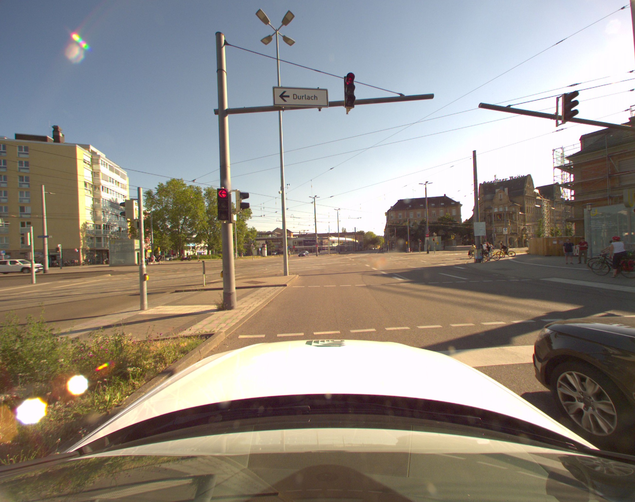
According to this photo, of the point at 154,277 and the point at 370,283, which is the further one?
the point at 154,277

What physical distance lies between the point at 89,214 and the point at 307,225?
47016 millimetres

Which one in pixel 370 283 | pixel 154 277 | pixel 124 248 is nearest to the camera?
pixel 370 283

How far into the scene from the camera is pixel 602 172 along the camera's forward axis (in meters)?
24.9

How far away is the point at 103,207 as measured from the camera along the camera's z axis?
50982 millimetres

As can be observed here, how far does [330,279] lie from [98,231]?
6057 cm

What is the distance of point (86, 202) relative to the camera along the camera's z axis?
4785 cm

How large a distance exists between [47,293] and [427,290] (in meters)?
16.5

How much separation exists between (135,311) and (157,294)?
3177 millimetres

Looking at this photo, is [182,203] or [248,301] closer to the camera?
[248,301]

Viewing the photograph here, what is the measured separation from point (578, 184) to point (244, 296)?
122ft

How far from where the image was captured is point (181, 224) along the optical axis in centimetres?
6055

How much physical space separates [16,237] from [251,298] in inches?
2475

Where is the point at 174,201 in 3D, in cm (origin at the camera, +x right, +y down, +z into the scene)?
(-3370, -1084, 5444)

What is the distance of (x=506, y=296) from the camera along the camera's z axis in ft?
24.8

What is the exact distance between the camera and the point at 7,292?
38.4 ft

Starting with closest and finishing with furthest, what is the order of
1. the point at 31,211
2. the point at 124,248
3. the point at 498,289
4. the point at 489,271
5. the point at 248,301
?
the point at 248,301 → the point at 498,289 → the point at 489,271 → the point at 124,248 → the point at 31,211

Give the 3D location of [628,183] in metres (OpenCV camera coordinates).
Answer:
(30.38, -6.47, 23.54)

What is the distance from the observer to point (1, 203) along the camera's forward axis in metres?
41.9

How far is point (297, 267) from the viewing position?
21046 mm

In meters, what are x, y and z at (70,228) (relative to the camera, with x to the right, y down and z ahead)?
(-47.33, -3.95, 44.79)

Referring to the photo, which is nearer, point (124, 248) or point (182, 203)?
point (124, 248)

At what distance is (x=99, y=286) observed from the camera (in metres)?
12.9
